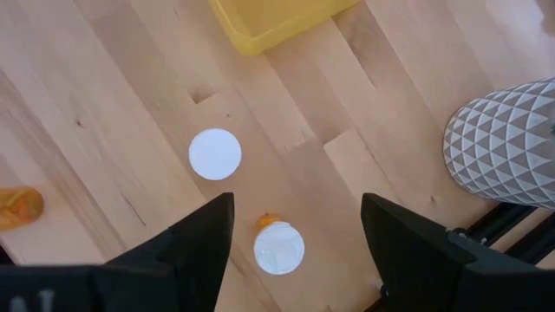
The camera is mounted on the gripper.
Query: Is the left half of the image free of the orange bottle at 22,202?
Result: no
Query: If a spotlight sweeping sideways lit the orange bottle at 22,202 first and then the white cap at 214,147, which way was it moving, left or right?
Result: right
